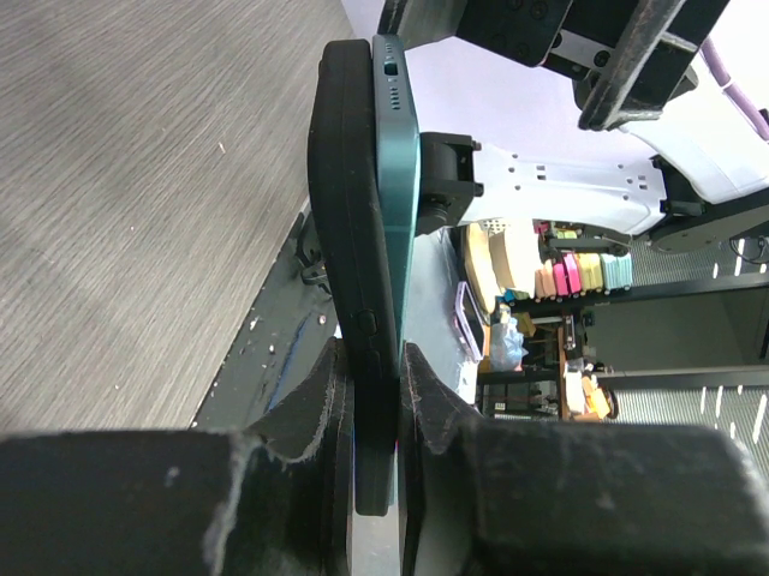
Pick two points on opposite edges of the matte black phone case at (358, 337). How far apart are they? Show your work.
Physical size ≈ 12.7 cm
Edges: (333, 42), (374, 513)
Apparent size = √((374 - 333)² + (513 - 42)²) = 473 px
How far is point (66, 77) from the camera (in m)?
0.253
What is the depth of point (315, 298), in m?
0.453
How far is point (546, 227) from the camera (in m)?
1.453
